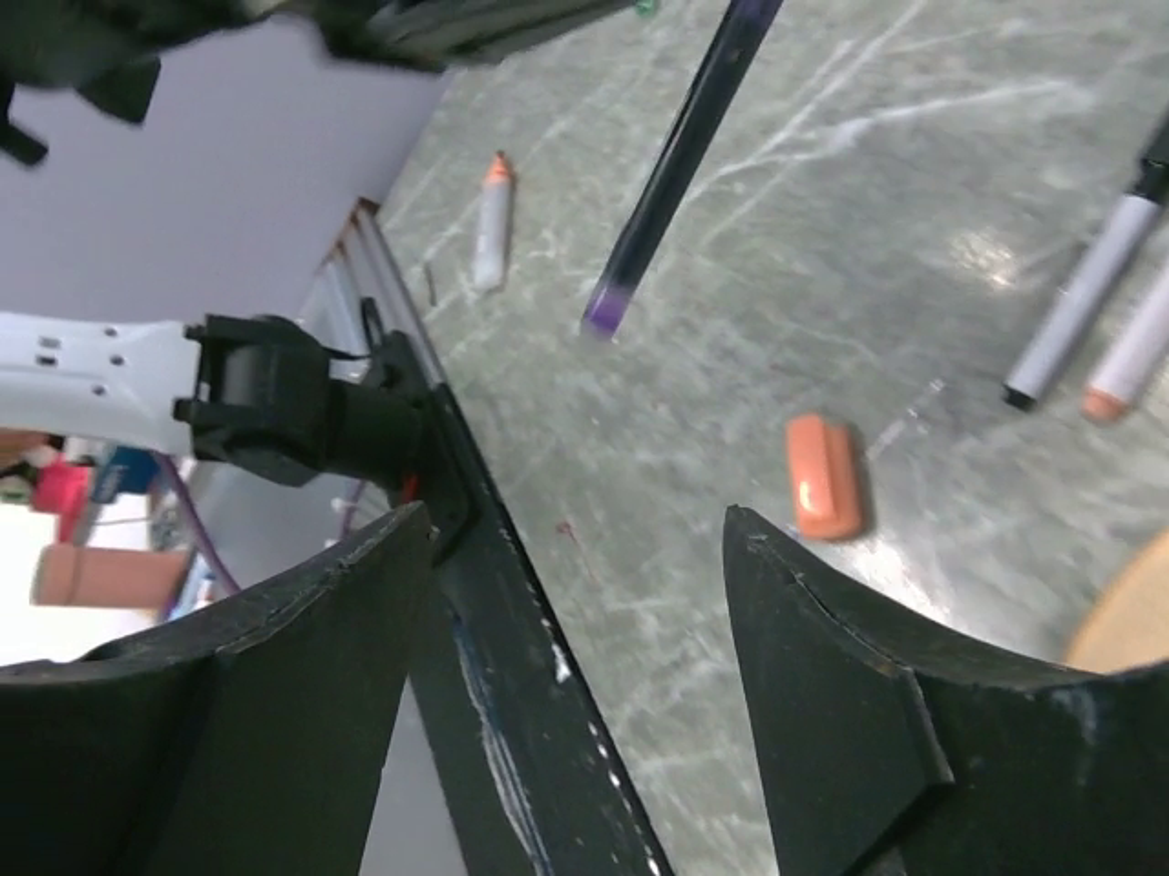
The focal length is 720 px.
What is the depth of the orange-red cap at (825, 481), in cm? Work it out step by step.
Actual span ≈ 4.6 cm
Endpoints: (816, 414), (833, 539)
Apparent span = √((833 − 816)² + (539 − 414)²) = 126 px
Distance from the camera = focal length × actual span ÷ apparent span = 720 × 4.6 ÷ 126 = 26.3 cm
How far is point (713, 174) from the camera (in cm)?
35.9
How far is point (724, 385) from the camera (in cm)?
32.6
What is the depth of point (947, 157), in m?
0.273
